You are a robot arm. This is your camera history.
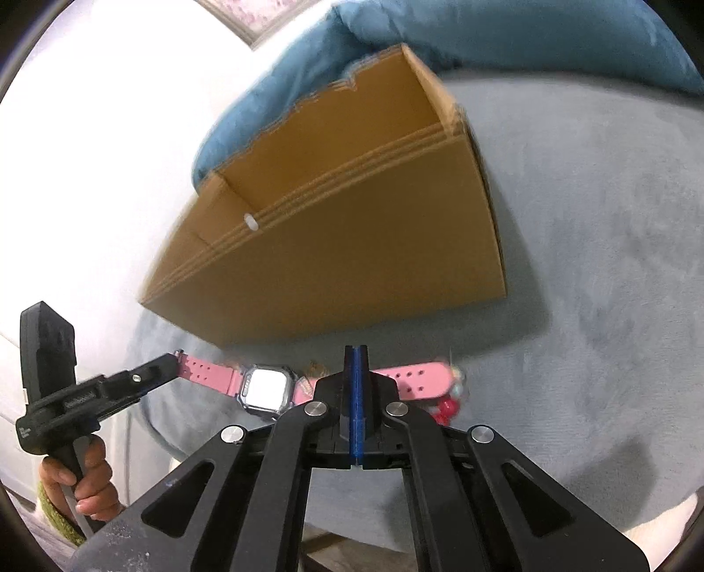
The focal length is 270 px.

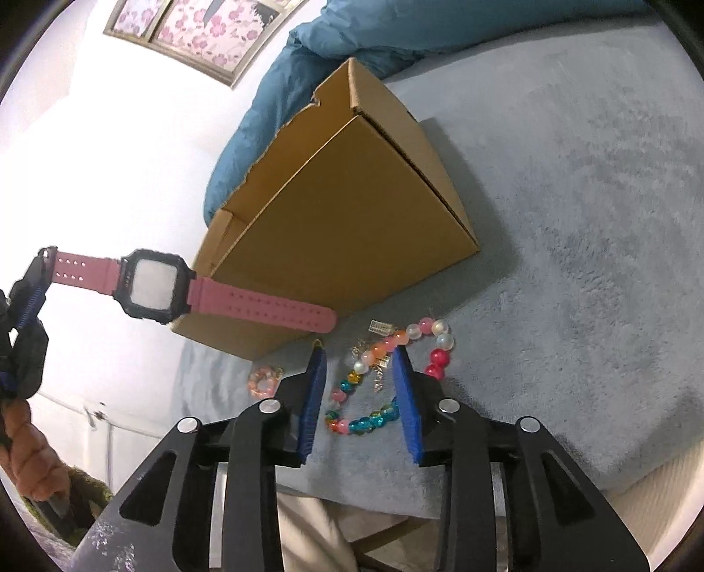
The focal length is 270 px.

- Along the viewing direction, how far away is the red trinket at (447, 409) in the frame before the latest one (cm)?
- 13.5 cm
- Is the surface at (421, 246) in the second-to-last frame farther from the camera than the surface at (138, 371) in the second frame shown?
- No
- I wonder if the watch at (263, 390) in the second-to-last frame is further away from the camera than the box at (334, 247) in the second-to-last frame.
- Yes
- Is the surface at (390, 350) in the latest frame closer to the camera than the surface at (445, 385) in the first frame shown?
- No
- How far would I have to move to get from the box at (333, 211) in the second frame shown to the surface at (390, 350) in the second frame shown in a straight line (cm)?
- 10.1 cm
